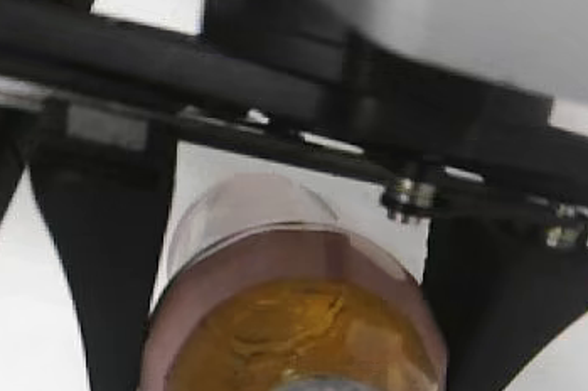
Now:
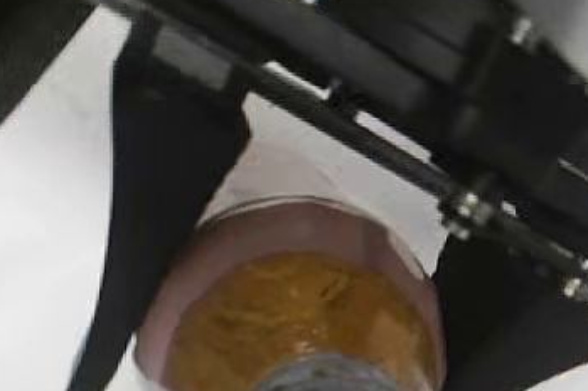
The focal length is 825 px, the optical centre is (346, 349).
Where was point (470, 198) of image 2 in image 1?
[406, 183]
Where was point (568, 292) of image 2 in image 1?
[552, 243]
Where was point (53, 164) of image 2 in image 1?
hidden
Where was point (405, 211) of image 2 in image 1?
hidden
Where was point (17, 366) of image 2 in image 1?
out of view
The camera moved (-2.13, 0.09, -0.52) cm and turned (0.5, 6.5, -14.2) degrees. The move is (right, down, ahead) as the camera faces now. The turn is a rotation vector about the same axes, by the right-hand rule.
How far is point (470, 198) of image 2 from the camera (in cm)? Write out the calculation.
Same point in image 1: (406, 183)
Lens distortion: small
Corrected for the turn = (406, 183) rotated by (-0.5, -6.5, 14.2) degrees = (351, 199)
Parallax in x = 351 - 470 = -119 px
Pixels from centre = 351 - 346 = 5 px
Depth = (focal length × move right - pixels from centre × move ahead) / parallax = (825 × (-2.13) - 5 × (-0.52)) / (-119) = (-1757.25 - (-2.6)) / (-119) = -1754.65 / (-119) = 14.7 cm
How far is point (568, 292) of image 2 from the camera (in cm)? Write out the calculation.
Same point in image 1: (552, 243)
Lens distortion: small
Corrected for the turn = (552, 243) rotated by (-0.5, -6.5, 14.2) degrees = (474, 294)
Parallax in x = 474 - 568 = -94 px
Pixels from centre = 474 - 346 = 128 px
Depth = (focal length × move right - pixels from centre × move ahead) / parallax = (825 × (-2.13) - 128 × (-0.52)) / (-94) = (-1757.25 - (-66.56)) / (-94) = -1690.69 / (-94) = 18.0 cm
